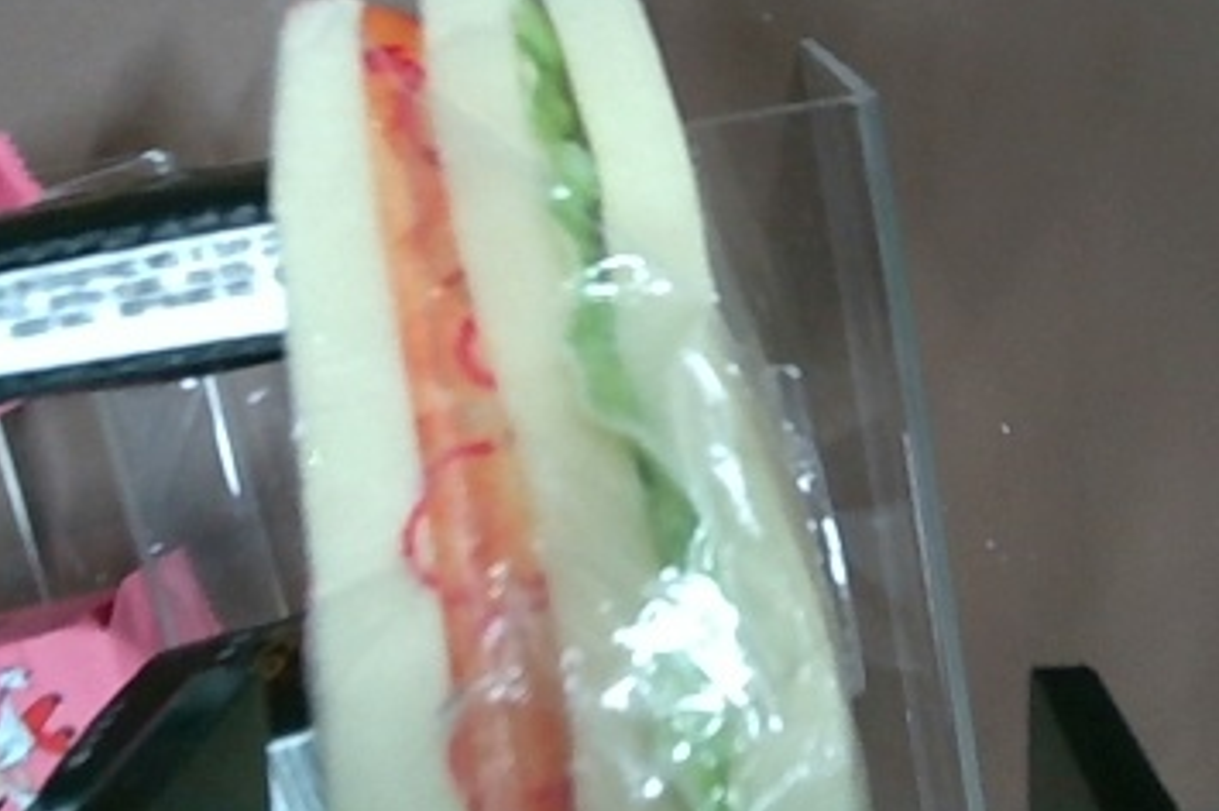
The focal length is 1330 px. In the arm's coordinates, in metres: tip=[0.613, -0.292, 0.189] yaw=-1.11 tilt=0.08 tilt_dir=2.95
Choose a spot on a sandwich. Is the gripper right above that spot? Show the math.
Sandwich: at (540, 575)
Going straight down, the gripper lands at: (659, 683)
Error right in the image ≈ -0.009 m
Error up in the image ≈ 0.022 m
Image right, in the arm's axes = (cos(yaw), sin(yaw)) = (cos(-1.11), sin(-1.11)) = (0.445, -0.896)
Image up, in the arm's axes = (-sin(yaw), cos(yaw)) = (0.896, 0.445)
Move = error right × image right + error up × image up = -0.009 × (0.445, -0.896) + 0.022 × (0.896, 0.445) = (0.016, 0.018) m
Target = tip + move = (0.613, -0.292) + (0.016, 0.018) = (0.629, -0.274) m
Length of the move = √(0.016² + 0.018²) = 0.024 m
Lined up (within 0.02 m)? 0.024 ≥ 0.02, so no
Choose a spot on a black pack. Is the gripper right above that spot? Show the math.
Black pack: at (80, 290)
Going straight down, the gripper lands at: (659, 683)
Error right in the image ≈ -0.096 m
Error up in the image ≈ 0.036 m
Image right, in the arm's axes = (cos(yaw), sin(yaw)) = (cos(-1.11), sin(-1.11)) = (0.445, -0.896)
Image up, in the arm's axes = (-sin(yaw), cos(yaw)) = (0.896, 0.445)
Move = error right × image right + error up × image up = -0.096 × (0.445, -0.896) + 0.036 × (0.896, 0.445) = (-0.010, 0.102) m
Target = tip + move = (0.613, -0.292) + (-0.010, 0.102) = (0.603, -0.190) m
Length of the move = √((-0.010)² + 0.102²) = 0.102 m
Lined up (within 0.02 m)? 0.102 ≥ 0.02, so no
